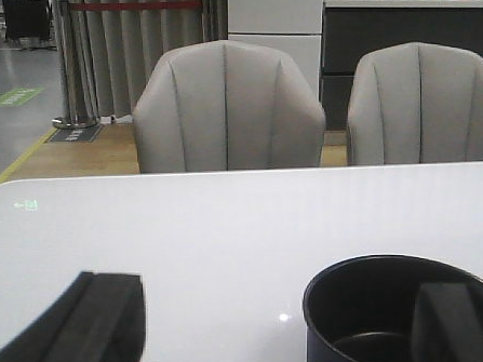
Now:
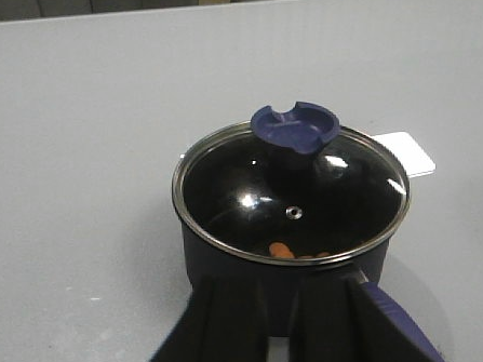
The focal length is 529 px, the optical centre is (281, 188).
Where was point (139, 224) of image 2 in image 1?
[264, 343]
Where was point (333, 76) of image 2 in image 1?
[447, 230]
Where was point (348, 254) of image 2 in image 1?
out of view
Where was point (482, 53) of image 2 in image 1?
out of view
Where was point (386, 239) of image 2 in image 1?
out of view
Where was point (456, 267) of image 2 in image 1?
out of view
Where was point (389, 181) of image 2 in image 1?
out of view
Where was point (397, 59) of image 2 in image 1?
out of view
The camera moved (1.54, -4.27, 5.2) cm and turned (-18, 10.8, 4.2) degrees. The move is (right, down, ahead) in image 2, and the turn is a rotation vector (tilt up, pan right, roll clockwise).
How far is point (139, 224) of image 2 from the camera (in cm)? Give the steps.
Match in image 1: (264, 343)
Lens distortion: small
Without the rotation = (264, 343) rotated by (18, -10.8, -4.2) degrees = (170, 178)
Disparity in y = 178 - 224 = -46 px
Pixels from centre = 178 - 188 = -10 px
Depth = (focal length * move down - pixels from centre * move ahead) / disparity = (529 * (-4.27) - (-10) * 5.2) / (-46) = (-2258.83 - (-52)) / (-46) = -2206.83 / (-46) = 48.0 cm
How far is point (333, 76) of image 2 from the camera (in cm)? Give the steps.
Match in image 1: (447, 230)
Lens distortion: small
Without the rotation = (447, 230) rotated by (18, -10.8, -4.2) degrees = (341, 54)
Disparity in y = 54 - 76 = -22 px
Pixels from centre = 54 - 188 = -134 px
Depth = (focal length * move down - pixels from centre * move ahead) / disparity = (529 * (-4.27) - (-134) * 5.2) / (-22) = (-2258.83 - (-696.8)) / (-22) = -1562.03 / (-22) = 71.0 cm
